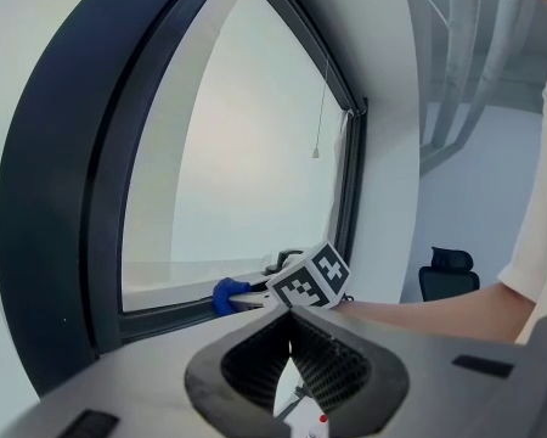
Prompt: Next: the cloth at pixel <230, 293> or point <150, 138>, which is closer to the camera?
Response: Point <150, 138>

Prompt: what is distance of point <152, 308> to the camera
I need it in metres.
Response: 0.224 m

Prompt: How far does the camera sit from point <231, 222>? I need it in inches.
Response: 15.2 in

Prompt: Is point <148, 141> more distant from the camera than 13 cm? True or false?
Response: True

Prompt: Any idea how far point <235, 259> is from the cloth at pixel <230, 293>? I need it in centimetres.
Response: 11.1 cm

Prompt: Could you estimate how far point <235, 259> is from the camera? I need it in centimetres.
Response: 40.7 cm

